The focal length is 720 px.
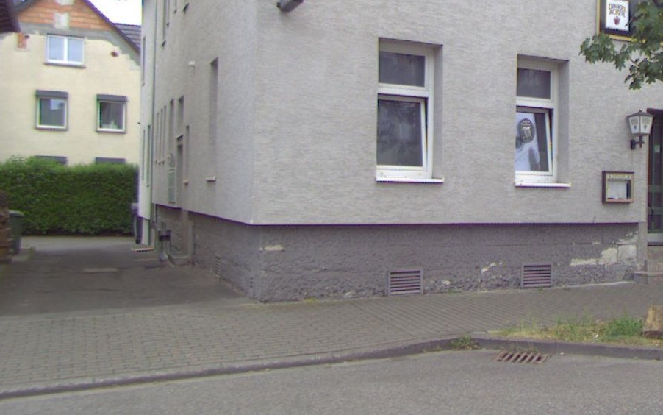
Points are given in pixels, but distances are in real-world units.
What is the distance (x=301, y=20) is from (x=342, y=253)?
114 inches

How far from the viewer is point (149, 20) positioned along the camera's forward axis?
2309 cm

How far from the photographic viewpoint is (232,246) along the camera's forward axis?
34.4 ft

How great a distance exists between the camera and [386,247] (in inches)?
386

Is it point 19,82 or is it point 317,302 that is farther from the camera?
point 19,82

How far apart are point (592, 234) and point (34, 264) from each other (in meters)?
11.0

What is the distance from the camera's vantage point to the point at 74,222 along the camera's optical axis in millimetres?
34663

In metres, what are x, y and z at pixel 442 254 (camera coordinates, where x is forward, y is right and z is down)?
(10.05, 1.56, 0.64)

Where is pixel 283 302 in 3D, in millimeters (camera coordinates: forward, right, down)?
(9285, -548, 1125)

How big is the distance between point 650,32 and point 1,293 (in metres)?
8.98

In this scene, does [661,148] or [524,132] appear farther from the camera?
[661,148]

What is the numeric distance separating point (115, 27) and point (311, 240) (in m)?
30.6

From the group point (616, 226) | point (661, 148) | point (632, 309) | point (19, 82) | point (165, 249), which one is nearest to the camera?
point (632, 309)

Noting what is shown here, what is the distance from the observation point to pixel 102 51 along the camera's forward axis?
37323 mm

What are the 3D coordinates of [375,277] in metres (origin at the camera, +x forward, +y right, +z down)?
(9.76, 0.62, 0.90)

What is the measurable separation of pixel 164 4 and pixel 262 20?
9.89 meters

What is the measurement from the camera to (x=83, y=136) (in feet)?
122

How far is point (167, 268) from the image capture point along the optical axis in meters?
14.0

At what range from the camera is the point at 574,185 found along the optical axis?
10550mm

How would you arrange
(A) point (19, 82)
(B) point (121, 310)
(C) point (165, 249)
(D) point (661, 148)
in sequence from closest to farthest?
(B) point (121, 310)
(D) point (661, 148)
(C) point (165, 249)
(A) point (19, 82)

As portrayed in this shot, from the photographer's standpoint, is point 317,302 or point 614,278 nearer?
point 317,302

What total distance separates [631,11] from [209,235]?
752 cm

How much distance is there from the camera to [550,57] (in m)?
10.5
